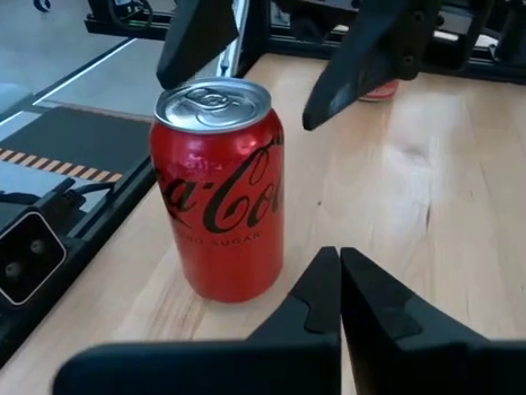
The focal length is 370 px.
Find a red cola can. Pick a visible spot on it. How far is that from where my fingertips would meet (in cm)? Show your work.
Where the fingertips would meet: at (339, 265), depth ≈ 10.9 cm
Red cola can: at (217, 131), depth ≈ 15.4 cm
Forward = object depth − fingertip depth = 15.4 − 10.9 = 4.5 cm
Right of the fingertips ≈ -4.6 cm
Down from the fingertips ≈ -4.8 cm
Straight-line distance = √(forward² + right² + down²) = √(4.5² + (-4.6)² + (-4.8)²) = 8.0 cm
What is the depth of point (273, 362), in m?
0.035
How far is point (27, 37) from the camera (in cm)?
261.7
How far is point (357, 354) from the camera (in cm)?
8.4
